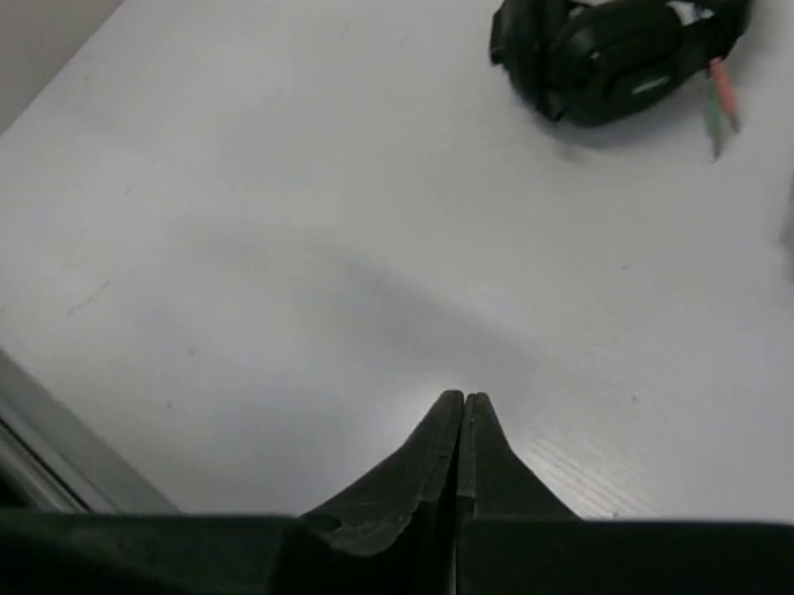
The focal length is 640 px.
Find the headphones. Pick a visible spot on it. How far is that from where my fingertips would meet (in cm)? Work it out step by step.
Where the fingertips would meet: pixel (464, 408), depth ≈ 14.9 cm
Headphones: pixel (585, 64), depth ≈ 37.7 cm
Forward = object depth - fingertip depth = 37.7 - 14.9 = 22.8 cm
Right of the fingertips ≈ 6.2 cm
Down from the fingertips ≈ -17.3 cm
Distance = √(forward² + right² + down²) = √(22.8² + 6.2² + (-17.3)²) = 29.3 cm
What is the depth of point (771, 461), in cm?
31.5
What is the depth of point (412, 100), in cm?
49.1
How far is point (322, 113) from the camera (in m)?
0.513
